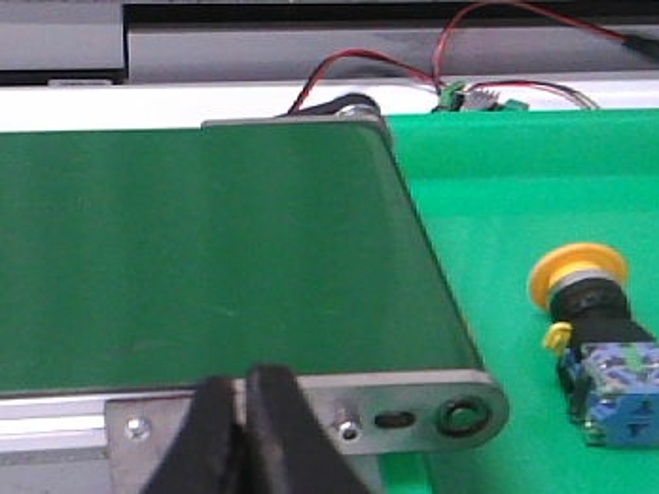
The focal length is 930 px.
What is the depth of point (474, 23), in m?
0.575
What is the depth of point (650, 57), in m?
0.599
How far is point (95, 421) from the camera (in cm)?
26.3
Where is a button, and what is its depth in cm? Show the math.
Position in the image: (606, 341)
Endpoints: (579, 243), (648, 448)
Size in the image = √((648 − 579)² + (448 − 243)²) = 216 px
Physical size ≈ 8.5 cm
Depth = focal length × physical size / size in the image = 930 × 8.5 / 216 = 36.6 cm
